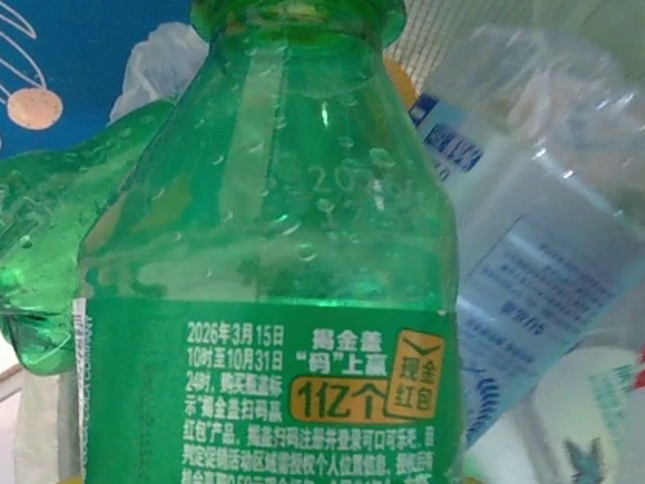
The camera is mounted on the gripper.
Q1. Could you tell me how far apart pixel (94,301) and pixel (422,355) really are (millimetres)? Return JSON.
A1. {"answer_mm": 38}

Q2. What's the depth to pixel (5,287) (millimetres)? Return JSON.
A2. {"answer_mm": 146}

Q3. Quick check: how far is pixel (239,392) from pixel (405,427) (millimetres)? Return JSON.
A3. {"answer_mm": 17}

